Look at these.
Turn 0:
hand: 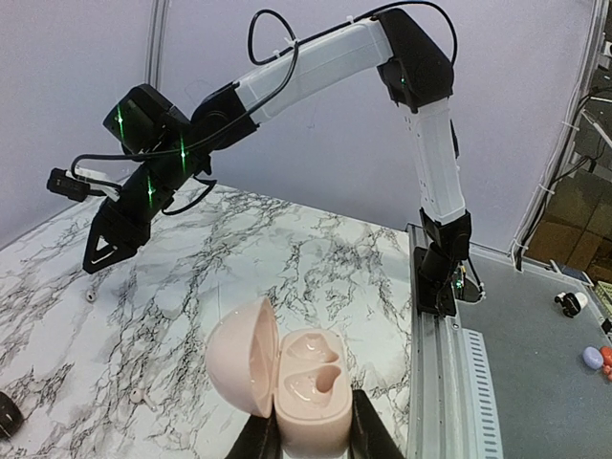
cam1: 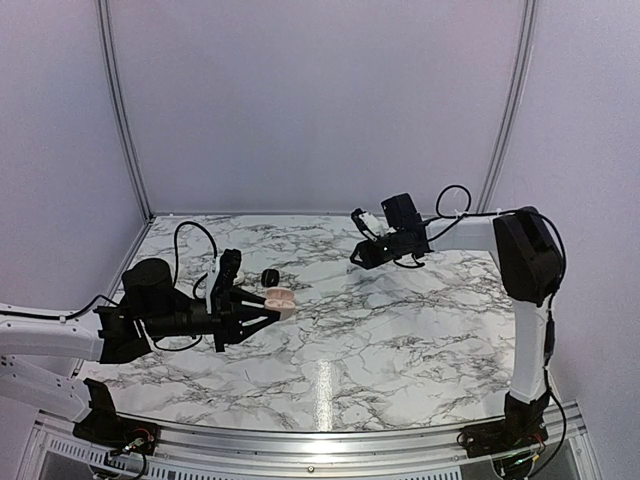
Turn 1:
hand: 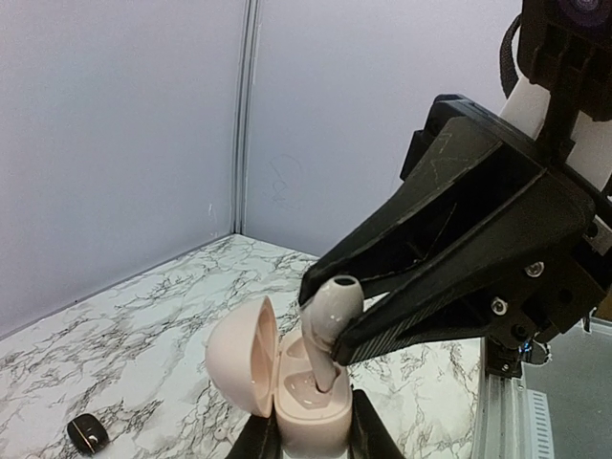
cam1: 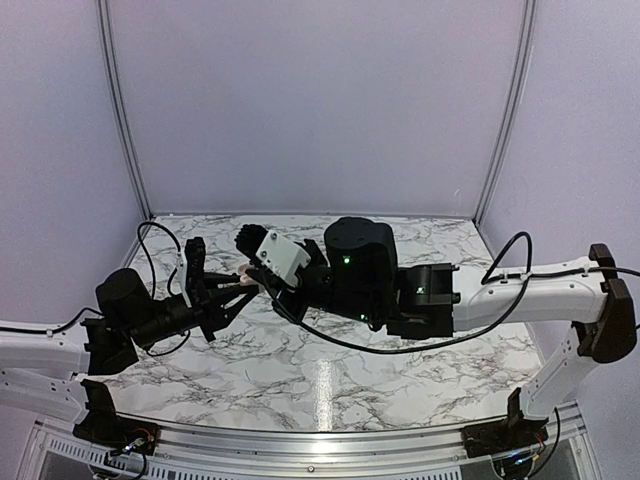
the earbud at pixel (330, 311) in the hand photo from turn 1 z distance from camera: 7.1 cm
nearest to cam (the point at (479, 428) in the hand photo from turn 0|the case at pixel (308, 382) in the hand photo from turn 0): the case at pixel (308, 382) in the hand photo from turn 0
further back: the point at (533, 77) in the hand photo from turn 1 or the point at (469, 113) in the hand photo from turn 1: the point at (469, 113) in the hand photo from turn 1
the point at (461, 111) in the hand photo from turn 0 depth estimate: 60.1 cm
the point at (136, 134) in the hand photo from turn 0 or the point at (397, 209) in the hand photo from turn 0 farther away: the point at (397, 209) in the hand photo from turn 0
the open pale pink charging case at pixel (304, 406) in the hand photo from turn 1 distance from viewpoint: 7.1 cm
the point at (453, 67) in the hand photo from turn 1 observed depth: 61.0 cm
